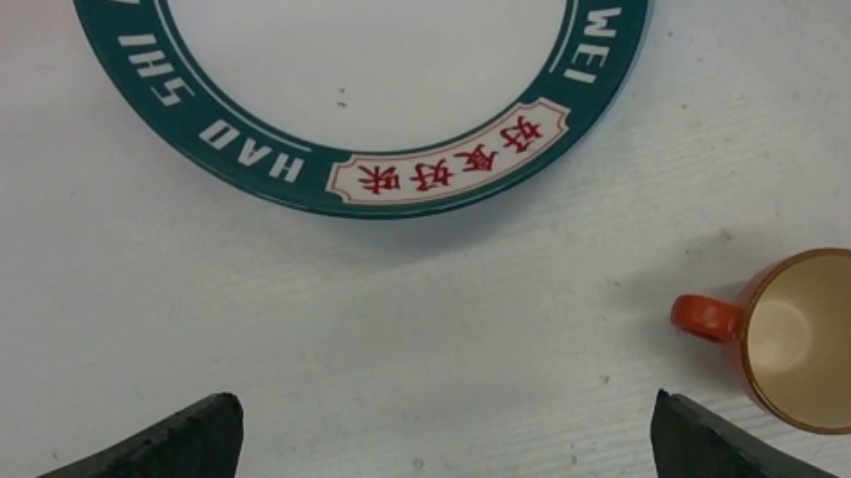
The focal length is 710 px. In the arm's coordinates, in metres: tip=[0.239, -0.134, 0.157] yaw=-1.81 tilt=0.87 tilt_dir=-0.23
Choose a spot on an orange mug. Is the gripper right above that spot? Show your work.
Orange mug: pixel (821, 334)
Where the gripper would land: (457, 396)
Error right in the picture ≈ 0.148 m
Error up in the picture ≈ 0.027 m
Picture right, in the arm's axes = (cos(yaw), sin(yaw)) = (cos(-1.81), sin(-1.81)) = (-0.237, -0.972)
Picture up, in the arm's axes = (-sin(yaw), cos(yaw)) = (0.972, -0.237)
Move = error right * picture right + error up * picture up = 0.148 * (-0.237, -0.972) + 0.027 * (0.972, -0.237) = (-0.009, -0.150) m
Goal = tip + move = (0.239, -0.134) + (-0.009, -0.150) = (0.230, -0.284) m
Distance to move = sqrt((-0.009)^2 + (-0.150)^2) = 0.150 m
Lined up (within 0.02 m)? 0.150 >= 0.02, so no
